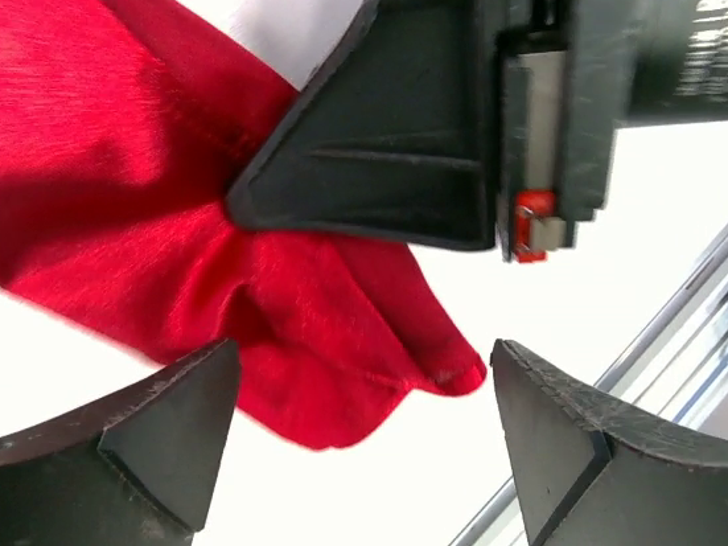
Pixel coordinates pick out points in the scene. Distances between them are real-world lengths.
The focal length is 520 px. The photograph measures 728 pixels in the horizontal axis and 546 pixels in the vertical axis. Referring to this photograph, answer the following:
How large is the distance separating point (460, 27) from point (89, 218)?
11.5 centimetres

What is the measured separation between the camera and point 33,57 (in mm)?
138

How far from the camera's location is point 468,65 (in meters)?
0.112

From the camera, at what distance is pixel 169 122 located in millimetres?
152

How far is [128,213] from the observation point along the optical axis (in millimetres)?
157

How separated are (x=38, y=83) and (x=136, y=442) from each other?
0.106m

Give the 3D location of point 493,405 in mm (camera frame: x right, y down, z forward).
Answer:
(65, 66, 252)

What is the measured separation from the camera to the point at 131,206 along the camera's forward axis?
15.6cm

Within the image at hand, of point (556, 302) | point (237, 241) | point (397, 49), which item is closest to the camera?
point (397, 49)

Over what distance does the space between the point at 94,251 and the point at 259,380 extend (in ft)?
0.220

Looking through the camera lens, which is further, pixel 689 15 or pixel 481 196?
pixel 481 196

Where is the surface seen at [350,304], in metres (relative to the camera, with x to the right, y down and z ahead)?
(-0.005, 0.011, 0.184)

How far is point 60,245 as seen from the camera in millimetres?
151

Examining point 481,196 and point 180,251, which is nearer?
point 481,196

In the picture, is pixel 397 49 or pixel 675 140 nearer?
pixel 397 49

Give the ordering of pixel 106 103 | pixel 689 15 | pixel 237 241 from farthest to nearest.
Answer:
pixel 237 241
pixel 106 103
pixel 689 15

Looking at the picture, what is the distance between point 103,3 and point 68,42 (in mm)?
14

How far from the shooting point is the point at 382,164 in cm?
13.6

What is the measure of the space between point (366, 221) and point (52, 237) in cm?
9.0

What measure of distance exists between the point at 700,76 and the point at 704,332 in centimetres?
28.2

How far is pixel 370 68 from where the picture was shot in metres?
0.120

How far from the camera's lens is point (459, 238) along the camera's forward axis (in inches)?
5.47

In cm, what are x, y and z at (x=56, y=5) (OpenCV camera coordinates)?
(-7.8, -6.8, 13.6)
